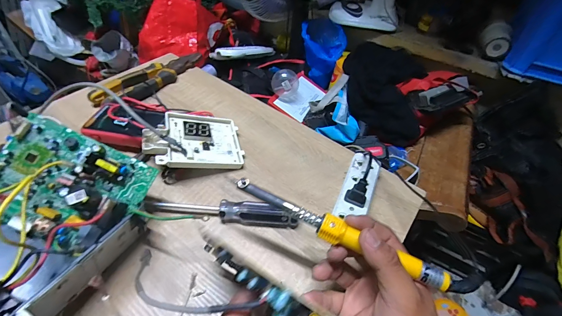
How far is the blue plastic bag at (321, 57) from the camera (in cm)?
108.4
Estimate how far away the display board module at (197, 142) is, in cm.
40.8
